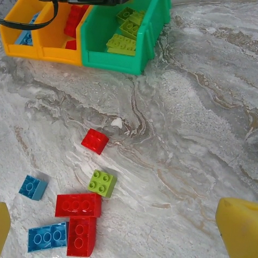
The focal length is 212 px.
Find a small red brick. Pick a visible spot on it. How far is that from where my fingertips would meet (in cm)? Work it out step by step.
Where the fingertips would meet: at (112, 210), depth ≈ 9.3 cm
Small red brick: at (94, 140), depth ≈ 33.6 cm
Forward = object depth - fingertip depth = 33.6 - 9.3 = 24.3 cm
Right of the fingertips ≈ -2.6 cm
Down from the fingertips ≈ -1.8 cm
Distance = √(forward² + right² + down²) = √(24.3² + (-2.6)² + (-1.8)²) = 24.5 cm
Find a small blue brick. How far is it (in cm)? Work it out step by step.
Position in the image: (33, 187)
Edge pixels: (29, 197), (37, 178)
Span in the image = √((37 - 29)² + (197 - 178)²) = 21 px
Physical span ≈ 3.2 cm
Distance from the camera = focal length × physical span / span in the image = 212 × 3.2 / 21 = 32.3 cm
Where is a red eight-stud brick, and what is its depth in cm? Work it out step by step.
Position in the image: (78, 204)
Edge pixels: (55, 205), (101, 205)
Span in the image = 101 - 55 = 46 px
Physical span ≈ 6.8 cm
Distance from the camera = focal length × physical span / span in the image = 212 × 6.8 / 46 = 31.3 cm
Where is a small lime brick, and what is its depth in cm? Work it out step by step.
Position in the image: (103, 183)
Edge pixels: (91, 179), (114, 188)
Span in the image = √((114 - 91)² + (188 - 179)²) = 25 px
Physical span ≈ 3.6 cm
Distance from the camera = focal length × physical span / span in the image = 212 × 3.6 / 25 = 30.5 cm
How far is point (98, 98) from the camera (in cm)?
39.6
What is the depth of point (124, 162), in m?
0.326
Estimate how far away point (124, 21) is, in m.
0.424
